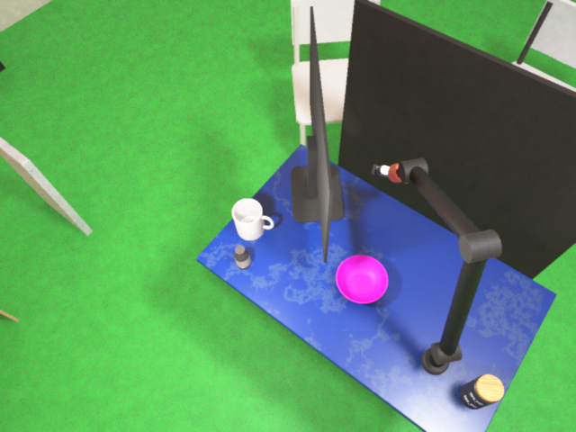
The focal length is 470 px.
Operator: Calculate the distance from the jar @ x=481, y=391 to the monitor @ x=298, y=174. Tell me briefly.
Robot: Straight line: 0.87 metres.
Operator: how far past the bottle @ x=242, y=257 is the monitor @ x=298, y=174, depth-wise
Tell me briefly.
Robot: 0.22 metres, approximately.
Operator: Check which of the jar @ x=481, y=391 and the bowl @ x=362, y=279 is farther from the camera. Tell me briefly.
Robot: Farther: the bowl
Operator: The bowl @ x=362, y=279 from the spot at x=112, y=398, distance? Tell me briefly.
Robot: roughly 1.41 metres
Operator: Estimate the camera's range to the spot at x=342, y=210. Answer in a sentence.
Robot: I'd estimate 1.54 metres.
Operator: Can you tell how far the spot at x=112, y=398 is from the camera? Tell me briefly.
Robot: Somewhere near 2.15 metres.
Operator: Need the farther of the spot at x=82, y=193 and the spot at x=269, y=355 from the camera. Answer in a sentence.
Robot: It would be the spot at x=82, y=193.
